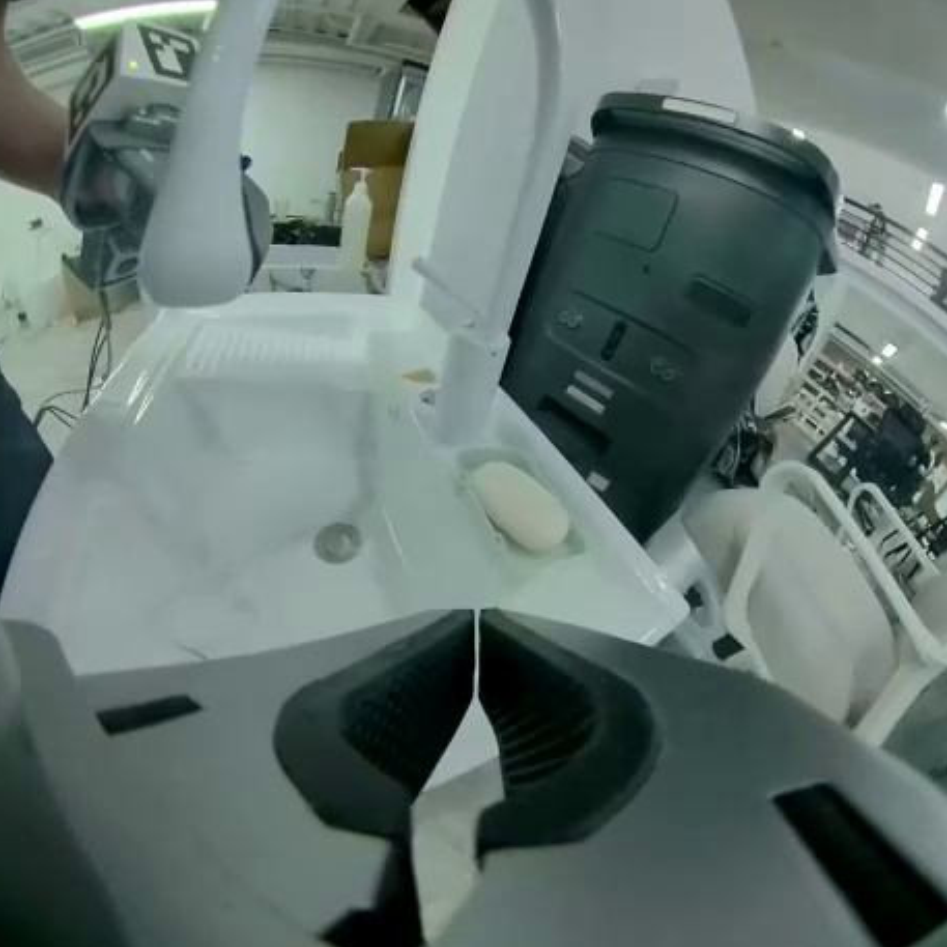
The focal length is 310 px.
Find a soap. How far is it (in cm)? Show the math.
Location: (519, 506)
Edges: (481, 466), (558, 544)
Size in pixels = sqrt((558 - 481)^2 + (544 - 466)^2) = 110 px
Physical size: about 9.3 cm
Distance = focal length * physical size / size in pixels = 310 * 9.3 / 110 = 26.2 cm
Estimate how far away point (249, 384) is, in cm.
37.0
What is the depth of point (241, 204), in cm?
11.4
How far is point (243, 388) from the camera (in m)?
0.366
